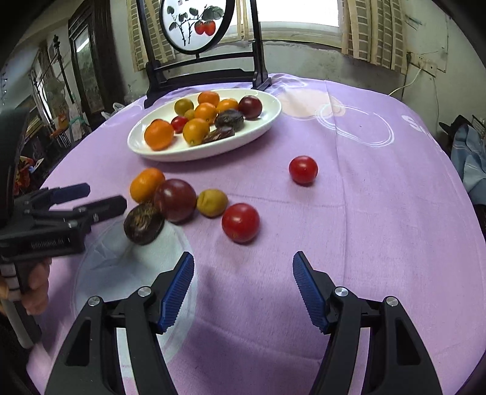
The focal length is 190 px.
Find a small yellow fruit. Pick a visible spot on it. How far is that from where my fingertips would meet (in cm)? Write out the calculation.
Where the fingertips would meet: pixel (245, 258), depth: about 12.9 cm
Small yellow fruit: pixel (211, 202), depth: about 16.2 cm
Forward = object depth - fingertip depth = 16.2 - 12.9 = 3.3 cm
Right of the fingertips: about -2.9 cm
Down from the fingertips: about -4.0 cm
Distance = sqrt(forward^2 + right^2 + down^2) = sqrt(3.3^2 + (-2.9)^2 + (-4.0)^2) = 5.9 cm
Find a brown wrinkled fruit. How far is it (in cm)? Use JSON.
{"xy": [143, 223], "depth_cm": 15.4}
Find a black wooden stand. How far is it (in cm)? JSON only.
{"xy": [209, 78], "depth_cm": 41.9}
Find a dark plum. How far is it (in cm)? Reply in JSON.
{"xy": [176, 199], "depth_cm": 15.3}
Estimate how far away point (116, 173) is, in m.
0.244
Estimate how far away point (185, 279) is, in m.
0.100
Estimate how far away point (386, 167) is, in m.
0.187
